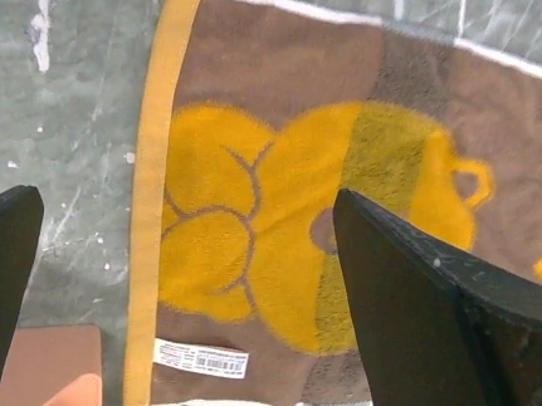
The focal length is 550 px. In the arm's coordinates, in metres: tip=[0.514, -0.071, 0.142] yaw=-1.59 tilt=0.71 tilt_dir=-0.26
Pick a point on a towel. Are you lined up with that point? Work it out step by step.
Towel: pixel (311, 99)
Going straight down, the gripper lands at: (145, 116)
Error right in the picture ≈ 0.089 m
Error up in the picture ≈ 0.007 m
Picture right, in the arm's axes = (cos(yaw), sin(yaw)) = (cos(-1.59), sin(-1.59)) = (-0.019, -1.000)
Picture up, in the arm's axes = (-sin(yaw), cos(yaw)) = (1.000, -0.019)
Move = error right · picture right + error up · picture up = 0.089 · (-0.019, -1.000) + 0.007 · (1.000, -0.019) = (0.005, -0.089) m
New position = tip + move = (0.514, -0.071) + (0.005, -0.089) = (0.519, -0.160) m
Length of the move = √(0.005² + (-0.089)²) = 0.089 m
Lined up (within 0.02 m)? 0.089 ≥ 0.02, so no
